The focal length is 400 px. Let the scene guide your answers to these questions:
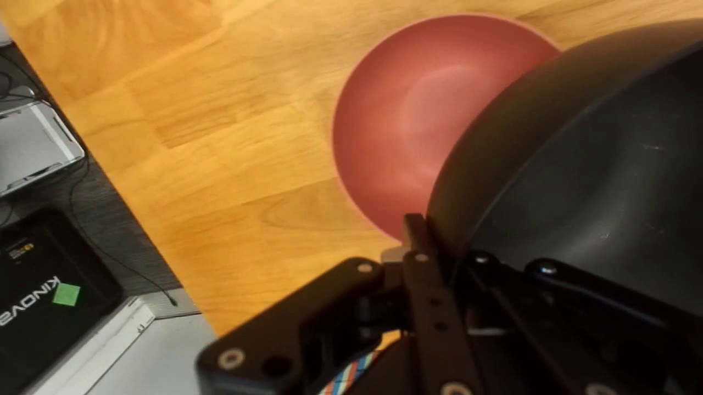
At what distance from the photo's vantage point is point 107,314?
164.2cm

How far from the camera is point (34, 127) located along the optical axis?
1328mm

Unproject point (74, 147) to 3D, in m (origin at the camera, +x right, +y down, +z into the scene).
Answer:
(-0.971, -0.179, 1.407)

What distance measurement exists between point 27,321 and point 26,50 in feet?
4.562

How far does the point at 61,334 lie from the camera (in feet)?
4.812

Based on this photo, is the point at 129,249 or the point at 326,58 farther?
the point at 129,249

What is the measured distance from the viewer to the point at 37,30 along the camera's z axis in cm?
38.5

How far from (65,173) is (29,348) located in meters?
0.621

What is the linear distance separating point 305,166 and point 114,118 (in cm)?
20.6

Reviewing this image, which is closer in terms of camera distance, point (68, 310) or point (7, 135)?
point (7, 135)

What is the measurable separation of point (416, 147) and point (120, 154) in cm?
31.5

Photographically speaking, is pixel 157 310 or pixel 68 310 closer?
pixel 68 310

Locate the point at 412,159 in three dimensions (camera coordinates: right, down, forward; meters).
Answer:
(0.049, -0.033, 0.337)

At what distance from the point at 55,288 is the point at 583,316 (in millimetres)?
1842

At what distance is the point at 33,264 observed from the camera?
57.55 inches

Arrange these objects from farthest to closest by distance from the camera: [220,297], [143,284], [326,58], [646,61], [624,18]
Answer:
[143,284], [220,297], [326,58], [624,18], [646,61]

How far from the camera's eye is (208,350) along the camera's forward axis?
0.286 feet

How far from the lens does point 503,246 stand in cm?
20.0

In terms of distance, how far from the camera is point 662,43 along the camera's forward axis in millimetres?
103

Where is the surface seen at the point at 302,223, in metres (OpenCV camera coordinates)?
(-0.052, 0.024, 0.411)

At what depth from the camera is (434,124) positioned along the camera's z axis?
1.057 feet

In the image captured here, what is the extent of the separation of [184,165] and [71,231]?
153.7 cm

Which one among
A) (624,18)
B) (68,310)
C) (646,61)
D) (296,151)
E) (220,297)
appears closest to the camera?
(646,61)
